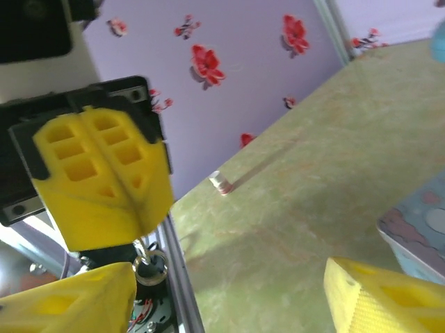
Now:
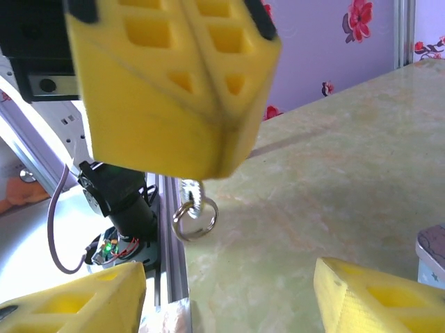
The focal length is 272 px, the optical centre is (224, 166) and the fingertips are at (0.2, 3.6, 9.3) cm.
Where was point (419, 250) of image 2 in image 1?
[382, 235]
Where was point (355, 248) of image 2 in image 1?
[343, 248]
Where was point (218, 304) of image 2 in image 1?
out of view
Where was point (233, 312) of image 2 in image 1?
out of view
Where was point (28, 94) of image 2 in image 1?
[5, 221]
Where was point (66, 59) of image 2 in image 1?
[29, 188]
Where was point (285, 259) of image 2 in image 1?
[285, 276]
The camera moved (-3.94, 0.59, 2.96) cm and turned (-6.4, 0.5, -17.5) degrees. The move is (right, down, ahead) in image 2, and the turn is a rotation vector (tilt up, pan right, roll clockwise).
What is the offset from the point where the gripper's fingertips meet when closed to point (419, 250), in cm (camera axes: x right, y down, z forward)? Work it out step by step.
In image 1: (382, 235)
Lens distortion: small
Corrected for the turn = (382, 235) rotated by (6.4, -0.5, 17.5) degrees = (352, 246)
Shift in x = 352 - 419 = -67 px
Pixels from centre = 352 - 224 = 128 px
Depth = (focal length * move right - pixels from centre * move ahead) / shift = (272 * (-3.94) - 128 * 2.96) / (-67) = (-1071.68 - 378.88) / (-67) = -1450.56 / (-67) = 21.7 cm
Right of the camera ~ 15.8 cm
Down from the camera ~ 6.8 cm
Offset = (right, down, depth) - fingertips = (15.8, 6.8, 21.7) - (0.2, 3.6, 9.3) = (15.6, 3.2, 12.4) cm
Is that point where the fingertips would close? no
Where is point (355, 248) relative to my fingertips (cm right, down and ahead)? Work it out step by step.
In image 1: (343, 248)
Lens distortion: small
Corrected for the turn = (343, 248) rotated by (6.4, -0.5, 17.5) degrees = (312, 246)
Shift in x = 312 - 355 = -43 px
Pixels from centre = 312 - 224 = 88 px
Depth = (focal length * move right - pixels from centre * move ahead) / shift = (272 * (-3.94) - 88 * 2.96) / (-43) = (-1071.68 - 260.48) / (-43) = -1332.16 / (-43) = 31.0 cm
Right of the camera ~ 15.1 cm
Down from the camera ~ 9.4 cm
Offset = (right, down, depth) - fingertips = (15.1, 9.4, 31.0) - (0.2, 3.6, 9.3) = (14.9, 5.8, 21.7) cm
Is that point where the fingertips would close? no
